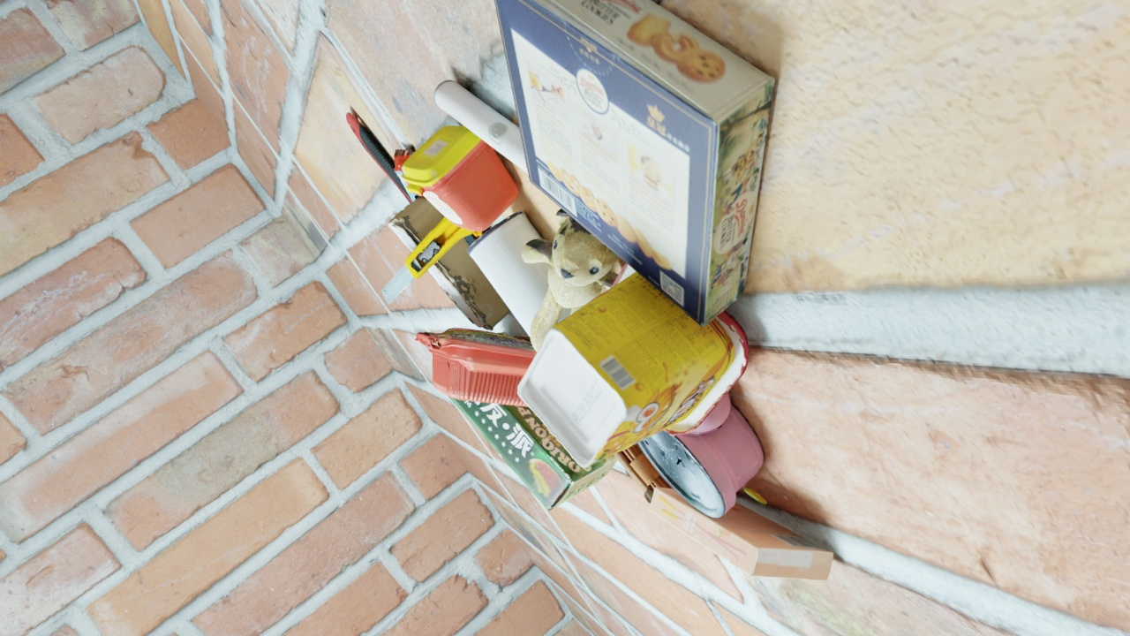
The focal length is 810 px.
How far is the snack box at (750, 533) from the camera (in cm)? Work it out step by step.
Edges: (653, 487), (826, 579)
True size ≈ 17.4 cm
Size in pixels = √((826 - 653)² + (579 - 487)²) = 196 px
Distance = focal length × true size / size in pixels = 810 × 17.4 / 196 = 71.9 cm
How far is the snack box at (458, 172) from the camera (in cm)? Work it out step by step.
Edges: (422, 143), (497, 219)
True size ≈ 9.8 cm
Size in pixels = √((497 - 422)² + (219 - 143)²) = 107 px
Distance = focal length × true size / size in pixels = 810 × 9.8 / 107 = 74.2 cm
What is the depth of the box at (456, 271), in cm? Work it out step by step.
Edges: (409, 203), (505, 317)
True size ≈ 17.4 cm
Size in pixels = √((505 - 409)² + (317 - 203)²) = 149 px
Distance = focal length × true size / size in pixels = 810 × 17.4 / 149 = 94.6 cm
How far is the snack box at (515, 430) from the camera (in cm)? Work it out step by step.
Edges: (447, 330), (589, 487)
True size ≈ 27.1 cm
Size in pixels = √((589 - 447)² + (487 - 330)²) = 212 px
Distance = focal length × true size / size in pixels = 810 × 27.1 / 212 = 103.5 cm
